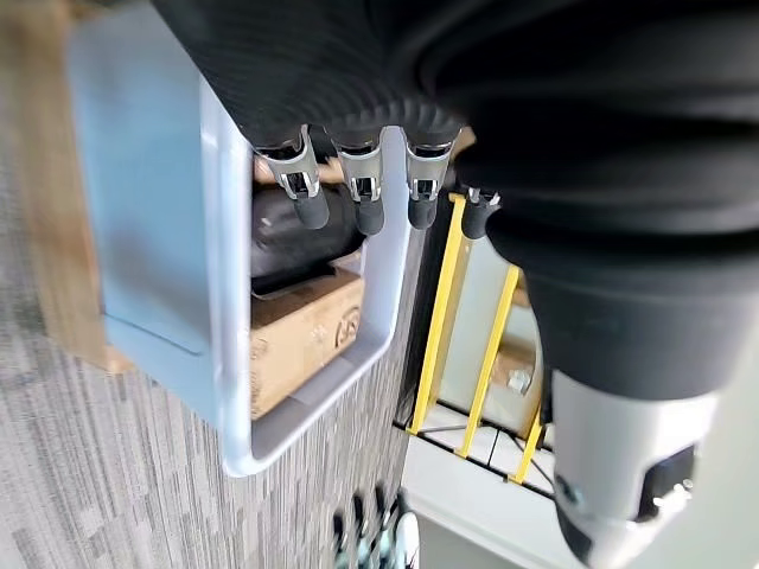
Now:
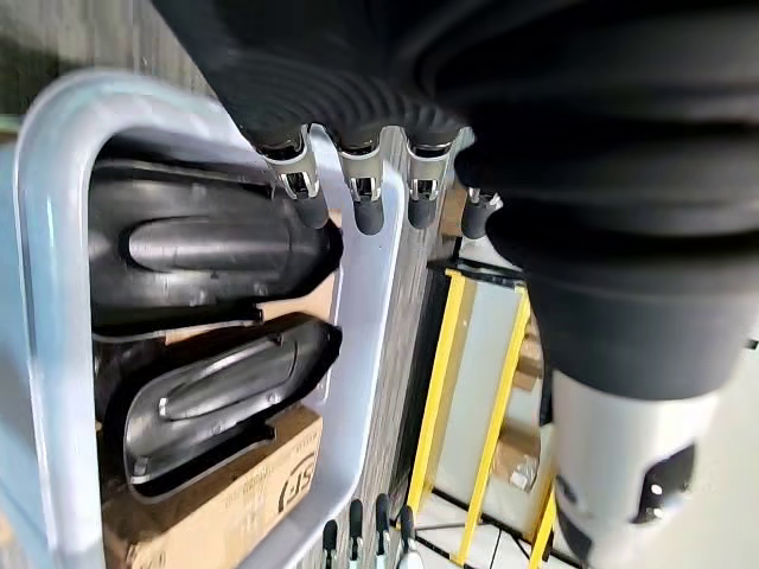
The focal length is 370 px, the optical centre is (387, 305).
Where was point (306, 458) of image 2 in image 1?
[353, 309]
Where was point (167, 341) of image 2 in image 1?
[260, 174]
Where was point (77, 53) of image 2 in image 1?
out of view
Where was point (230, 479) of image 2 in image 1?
[304, 304]
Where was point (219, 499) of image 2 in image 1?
[299, 316]
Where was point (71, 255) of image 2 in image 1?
hidden
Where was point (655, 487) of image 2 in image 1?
on the gripper
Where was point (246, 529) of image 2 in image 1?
[315, 350]
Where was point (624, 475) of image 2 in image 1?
on the gripper
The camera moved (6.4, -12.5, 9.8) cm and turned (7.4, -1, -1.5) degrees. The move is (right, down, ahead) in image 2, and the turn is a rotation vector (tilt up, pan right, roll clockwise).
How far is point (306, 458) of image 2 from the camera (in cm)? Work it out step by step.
Same point in image 1: (353, 309)
Lens distortion: small
With the camera's turn undone = (353, 309) rotated by (-7.4, 1, 1.5) degrees = (358, 356)
Disparity in y = 356 − 458 = -102 px
Pixels from centre = 356 − 305 = 51 px
Depth = (focal length × move down − pixels from centre × move ahead) ÷ disparity = (370 × (-12.5) − 51 × 9.8) ÷ (-102) = (-4625 − 499.8) ÷ (-102) = -5124.8 ÷ (-102) = 50.2 cm
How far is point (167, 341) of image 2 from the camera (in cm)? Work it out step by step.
Same point in image 1: (260, 174)
Lens distortion: small
With the camera's turn undone = (260, 174) rotated by (-7.4, 1, 1.5) degrees = (274, 223)
Disparity in y = 223 − 341 = -118 px
Pixels from centre = 223 − 305 = -82 px
Depth = (focal length × move down − pixels from centre × move ahead) ÷ disparity = (370 × (-12.5) − (-82) × 9.8) ÷ (-118) = (-4625 − (-803.6)) ÷ (-118) = -3821.4 ÷ (-118) = 32.4 cm
